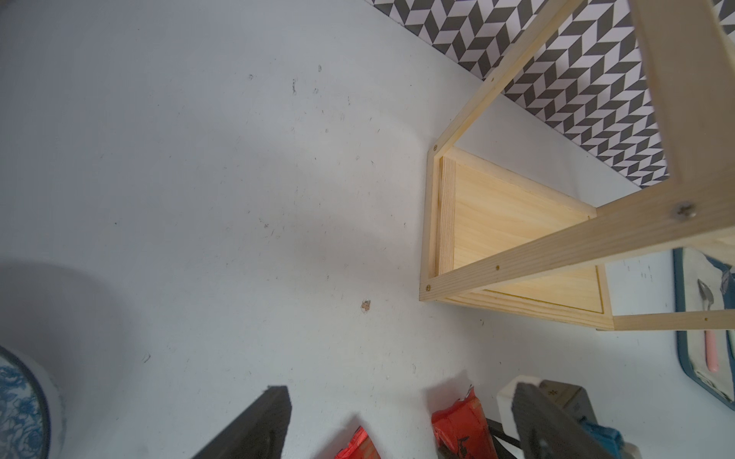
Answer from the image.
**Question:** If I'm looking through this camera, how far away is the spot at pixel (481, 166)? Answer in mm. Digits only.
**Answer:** 339

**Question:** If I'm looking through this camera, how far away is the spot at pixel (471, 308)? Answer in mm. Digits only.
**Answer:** 305

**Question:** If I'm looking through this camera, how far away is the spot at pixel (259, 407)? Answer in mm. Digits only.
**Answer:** 79

